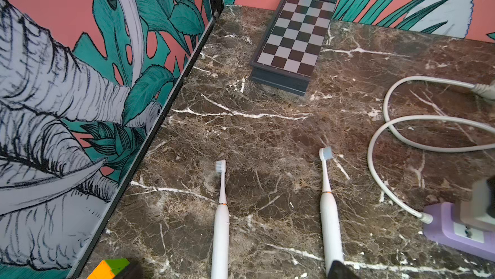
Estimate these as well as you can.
Fill the blank with left or right so the sentence is correct for the camera view: 'The gripper is not to the ___ of the purple power strip.'
Answer:
Right.
If the camera turned away from the purple power strip by mistake, from which edge of the view would the purple power strip leave, right or left?
Answer:
Right.
